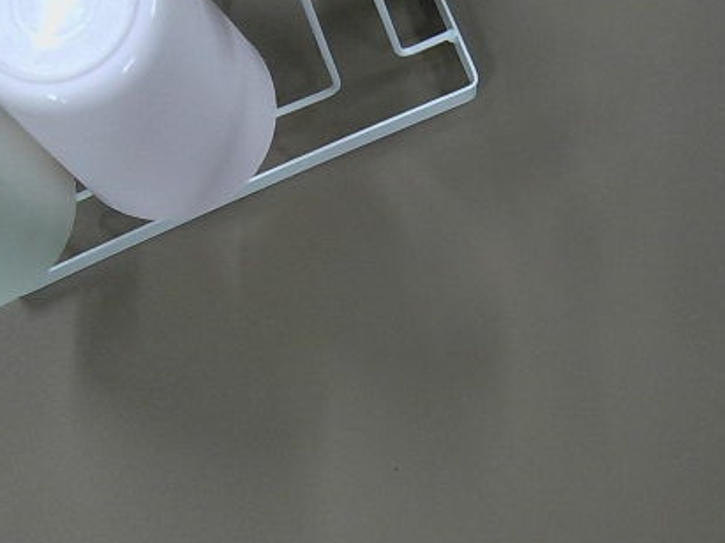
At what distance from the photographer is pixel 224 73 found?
9.75 inches

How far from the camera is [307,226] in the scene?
0.366 m

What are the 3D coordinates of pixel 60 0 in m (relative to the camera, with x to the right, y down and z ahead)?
(-0.075, -0.067, 0.213)

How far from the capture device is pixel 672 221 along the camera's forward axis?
352 mm

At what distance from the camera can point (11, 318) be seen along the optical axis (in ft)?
1.217

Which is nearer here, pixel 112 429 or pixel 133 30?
pixel 133 30

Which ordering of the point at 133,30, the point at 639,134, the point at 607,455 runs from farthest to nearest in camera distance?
the point at 639,134 → the point at 607,455 → the point at 133,30

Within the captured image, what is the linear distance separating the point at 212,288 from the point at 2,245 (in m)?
0.113

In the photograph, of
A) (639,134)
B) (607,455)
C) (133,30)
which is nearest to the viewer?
(133,30)

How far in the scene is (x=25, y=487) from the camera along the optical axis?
1.172 feet

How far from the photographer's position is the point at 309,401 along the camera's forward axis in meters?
0.353

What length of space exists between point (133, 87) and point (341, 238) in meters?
0.158

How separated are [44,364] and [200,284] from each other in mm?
76

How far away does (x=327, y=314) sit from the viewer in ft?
1.176

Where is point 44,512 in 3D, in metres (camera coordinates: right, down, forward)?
(-0.136, 0.104, 0.355)

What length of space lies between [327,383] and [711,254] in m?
0.175

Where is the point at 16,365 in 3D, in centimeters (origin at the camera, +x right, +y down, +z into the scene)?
(-15.2, 4.2, 36.7)

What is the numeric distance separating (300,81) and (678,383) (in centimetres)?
21.2

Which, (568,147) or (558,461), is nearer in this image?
(558,461)

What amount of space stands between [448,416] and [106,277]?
163mm

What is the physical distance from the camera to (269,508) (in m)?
0.346

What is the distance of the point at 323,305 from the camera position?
35.9cm

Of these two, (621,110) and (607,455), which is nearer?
(607,455)
